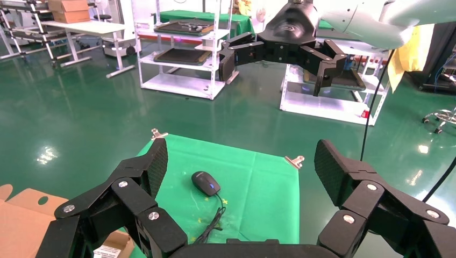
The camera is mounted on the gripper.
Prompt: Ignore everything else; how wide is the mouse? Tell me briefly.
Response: That'd be about 5.4cm.

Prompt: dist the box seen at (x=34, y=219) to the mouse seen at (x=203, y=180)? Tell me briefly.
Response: Around 43.6cm, point to point.

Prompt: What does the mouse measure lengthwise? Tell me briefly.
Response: It's about 9.1cm long.

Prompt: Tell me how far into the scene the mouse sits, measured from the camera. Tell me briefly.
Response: The camera is 70.2cm from the mouse.

